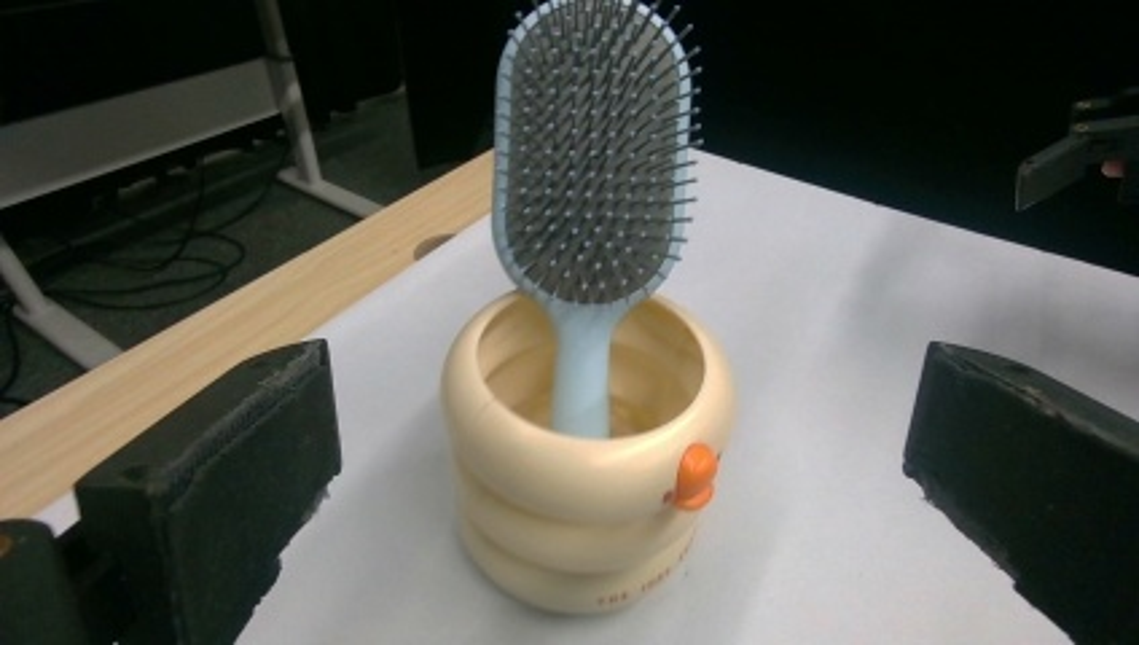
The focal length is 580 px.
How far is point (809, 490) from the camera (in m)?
0.279
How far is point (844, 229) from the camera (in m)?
0.465
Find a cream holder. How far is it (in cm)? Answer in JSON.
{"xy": [578, 506], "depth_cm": 17.6}
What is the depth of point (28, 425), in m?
0.307
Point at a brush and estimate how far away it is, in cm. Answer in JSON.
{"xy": [595, 111], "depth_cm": 19.6}
